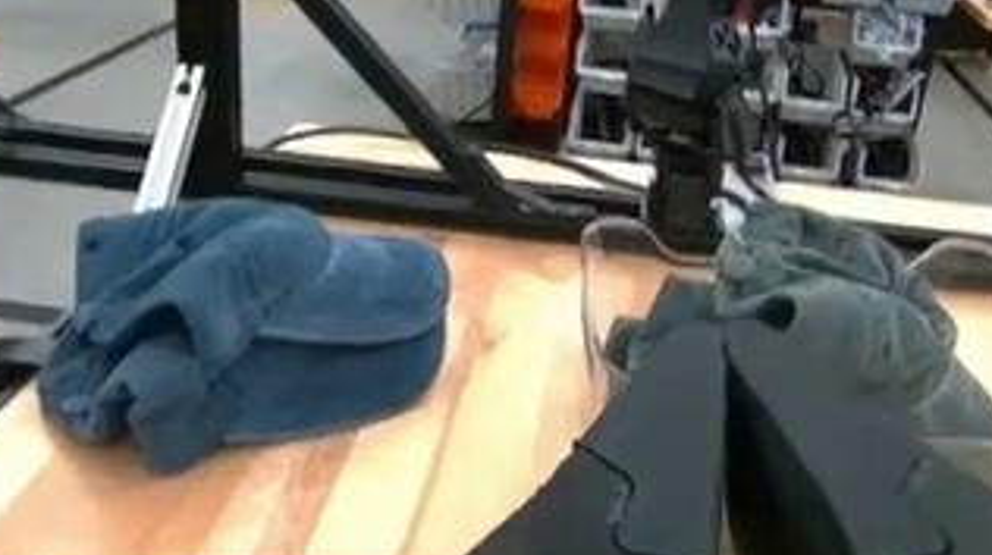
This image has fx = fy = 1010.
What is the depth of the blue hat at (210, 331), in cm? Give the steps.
Actual size ≈ 21.2 cm
Opposite edges: (50, 360), (445, 291)
Apparent size = √((445 - 50)² + (360 - 291)²) = 401 px
Depth = focal length · actual size / apparent size = 1010 · 21.2 / 401 = 53.4 cm
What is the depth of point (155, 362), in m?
0.476
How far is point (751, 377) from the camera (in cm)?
8.7
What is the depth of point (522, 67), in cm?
274.4
